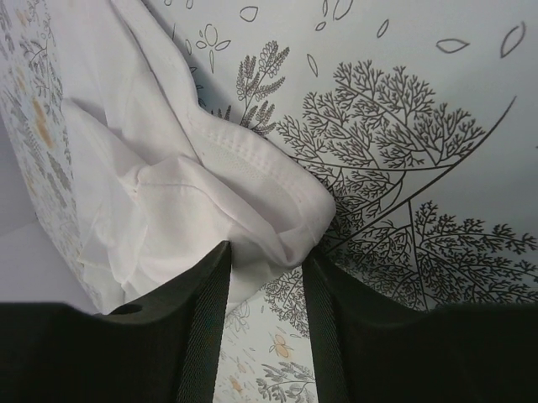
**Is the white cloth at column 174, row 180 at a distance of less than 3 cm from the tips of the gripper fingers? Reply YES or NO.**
NO

